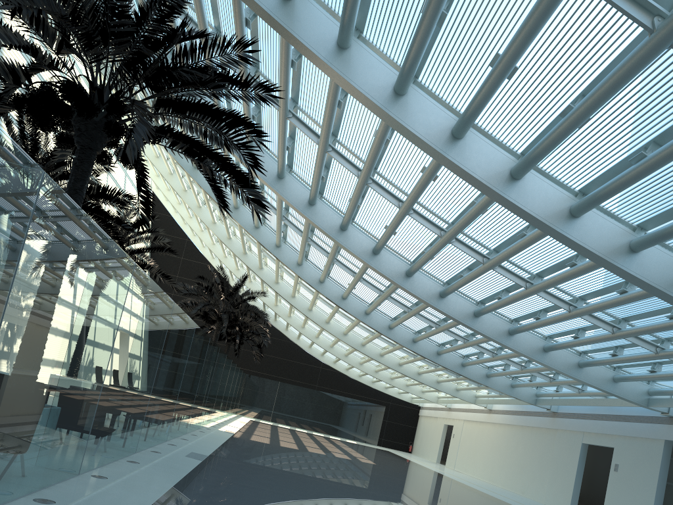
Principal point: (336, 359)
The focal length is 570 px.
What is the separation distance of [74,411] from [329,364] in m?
31.8

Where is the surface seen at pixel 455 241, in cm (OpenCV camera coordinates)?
(224, -222, 1083)

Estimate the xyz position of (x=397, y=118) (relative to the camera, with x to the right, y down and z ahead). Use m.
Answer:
(0.81, -3.17, 7.56)

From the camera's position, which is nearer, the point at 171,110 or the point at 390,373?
the point at 171,110

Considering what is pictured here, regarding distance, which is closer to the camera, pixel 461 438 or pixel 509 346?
pixel 509 346

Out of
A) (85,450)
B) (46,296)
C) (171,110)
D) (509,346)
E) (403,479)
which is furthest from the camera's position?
(403,479)

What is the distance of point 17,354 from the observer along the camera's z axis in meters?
4.51

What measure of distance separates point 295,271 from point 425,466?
40.7 ft

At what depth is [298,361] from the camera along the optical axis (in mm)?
38136

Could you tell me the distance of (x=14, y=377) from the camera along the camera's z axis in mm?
4543

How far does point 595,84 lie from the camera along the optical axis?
6.05m

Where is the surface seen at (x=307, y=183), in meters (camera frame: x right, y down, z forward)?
(-0.70, -4.19, 13.66)

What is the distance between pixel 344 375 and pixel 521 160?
1235 inches

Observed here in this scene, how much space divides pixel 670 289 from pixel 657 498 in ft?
28.3

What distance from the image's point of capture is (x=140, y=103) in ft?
22.8

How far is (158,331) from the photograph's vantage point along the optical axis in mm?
9183

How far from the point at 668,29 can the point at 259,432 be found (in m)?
20.8

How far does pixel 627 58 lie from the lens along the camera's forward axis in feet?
16.9

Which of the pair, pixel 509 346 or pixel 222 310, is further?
pixel 222 310

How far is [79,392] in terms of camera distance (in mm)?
6135

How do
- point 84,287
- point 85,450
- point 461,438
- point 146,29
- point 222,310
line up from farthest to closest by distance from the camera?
point 461,438, point 222,310, point 146,29, point 85,450, point 84,287

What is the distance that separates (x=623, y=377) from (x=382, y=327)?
8.19 m

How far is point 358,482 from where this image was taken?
1341 cm
